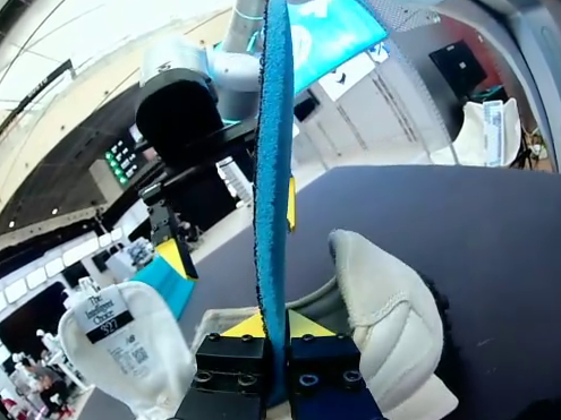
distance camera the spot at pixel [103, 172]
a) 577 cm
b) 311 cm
a)
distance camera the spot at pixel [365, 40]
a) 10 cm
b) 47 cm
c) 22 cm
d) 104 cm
d)
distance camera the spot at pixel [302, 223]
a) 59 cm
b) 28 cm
a)
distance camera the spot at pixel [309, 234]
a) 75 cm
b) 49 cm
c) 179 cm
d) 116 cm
b)
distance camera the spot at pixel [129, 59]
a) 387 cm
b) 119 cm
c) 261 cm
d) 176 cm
a)
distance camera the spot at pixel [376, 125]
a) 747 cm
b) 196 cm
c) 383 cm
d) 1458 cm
c)
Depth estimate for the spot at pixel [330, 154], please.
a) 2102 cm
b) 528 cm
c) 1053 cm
b)
